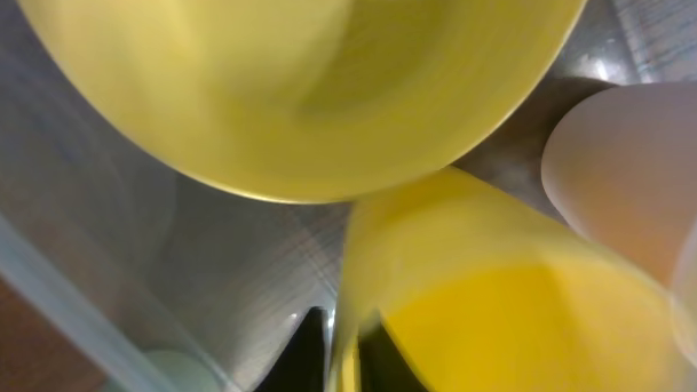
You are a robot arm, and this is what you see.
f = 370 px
The bowl near (309,90) is at a depth of 12 cm.
The distance from the camera to the container wall near (46,272) is 18 cm.
Point (681,24) lies at roughly 15 cm from the camera.
Point (347,38) lies at roughly 12 cm from the camera.
Point (256,71) sits 12 cm from the camera.
By my estimate, point (337,141) is 11 cm from the camera.
